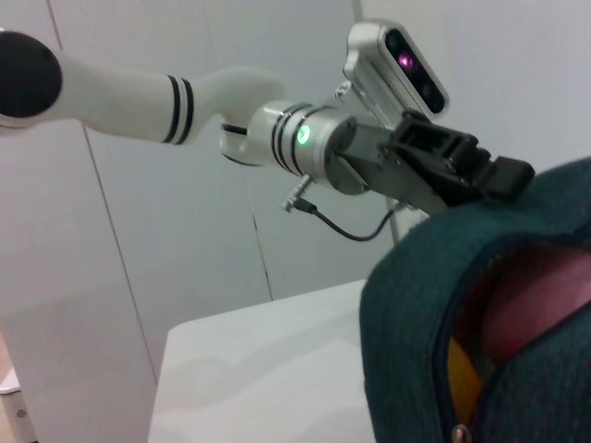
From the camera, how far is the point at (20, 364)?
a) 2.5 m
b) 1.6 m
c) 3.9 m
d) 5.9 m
b
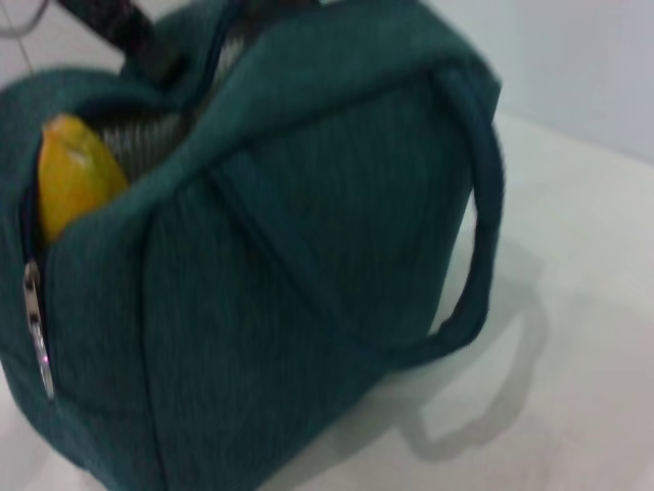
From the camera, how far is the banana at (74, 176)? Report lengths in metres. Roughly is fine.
0.2 m
